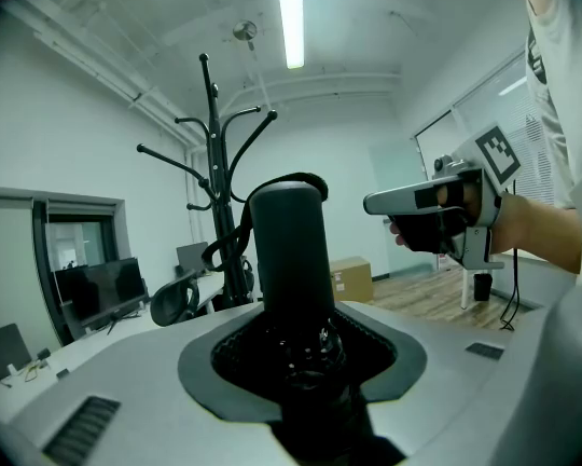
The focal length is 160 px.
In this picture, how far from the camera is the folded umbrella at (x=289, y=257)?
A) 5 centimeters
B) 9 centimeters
B) 9 centimeters
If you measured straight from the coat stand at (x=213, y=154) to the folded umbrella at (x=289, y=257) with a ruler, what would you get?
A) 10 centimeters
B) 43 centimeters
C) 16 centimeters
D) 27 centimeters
B) 43 centimeters
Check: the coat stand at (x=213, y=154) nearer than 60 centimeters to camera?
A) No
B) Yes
B) Yes
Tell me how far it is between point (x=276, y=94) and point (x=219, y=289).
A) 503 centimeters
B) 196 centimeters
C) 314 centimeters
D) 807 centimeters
C) 314 centimeters
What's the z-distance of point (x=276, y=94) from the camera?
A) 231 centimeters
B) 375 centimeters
A) 231 centimeters
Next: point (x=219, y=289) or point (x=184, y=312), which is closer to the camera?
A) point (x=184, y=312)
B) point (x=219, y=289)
A) point (x=184, y=312)
